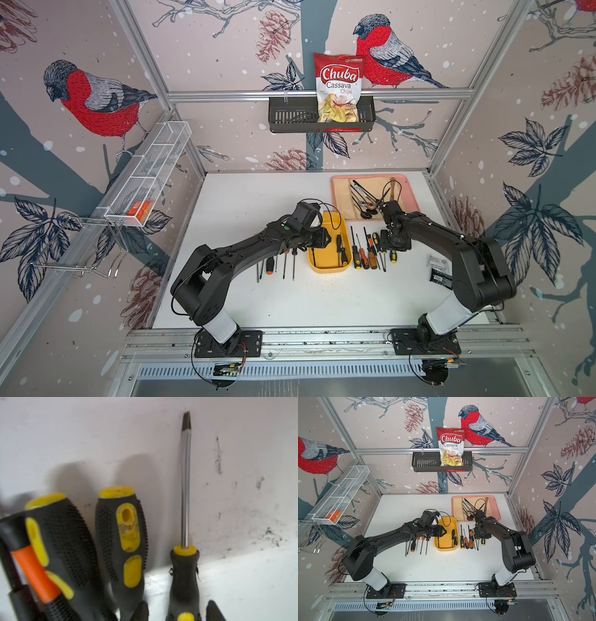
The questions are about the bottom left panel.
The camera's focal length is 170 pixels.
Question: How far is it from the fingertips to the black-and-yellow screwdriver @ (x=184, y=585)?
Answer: I estimate 1.4 centimeters.

